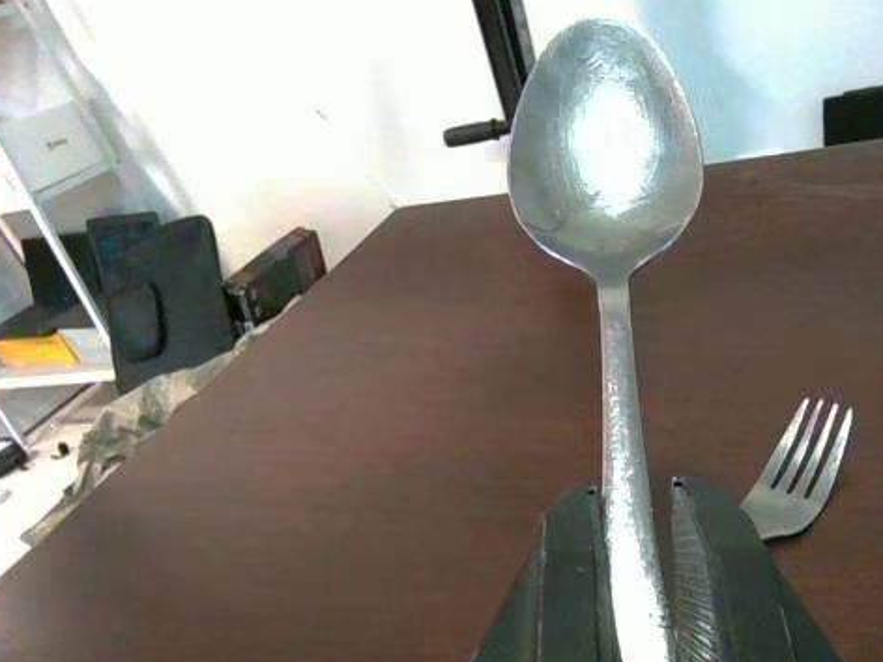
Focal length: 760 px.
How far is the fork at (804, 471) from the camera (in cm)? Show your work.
True size ≈ 2.3 cm
Edges: (773, 452), (834, 489)
Size in pixels = sqrt((834 - 773)^2 + (489 - 452)^2) = 71 px
Distance from the camera = focal length * true size / size in pixels = 760 * 2.3 / 71 = 24.6 cm
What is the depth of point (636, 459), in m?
0.10
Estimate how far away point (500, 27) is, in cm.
105.8
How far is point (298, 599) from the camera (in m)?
0.25
